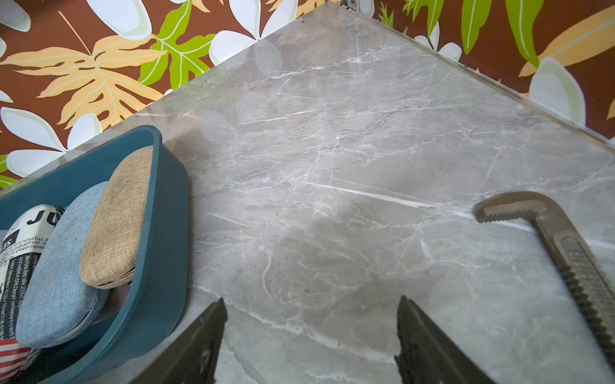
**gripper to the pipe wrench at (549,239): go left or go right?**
right

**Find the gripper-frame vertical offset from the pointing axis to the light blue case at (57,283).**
down: 5.9 cm

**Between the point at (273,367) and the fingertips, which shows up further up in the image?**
the fingertips

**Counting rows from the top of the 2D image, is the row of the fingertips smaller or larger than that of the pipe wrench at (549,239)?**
larger

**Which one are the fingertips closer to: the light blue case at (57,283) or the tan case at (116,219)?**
tan case

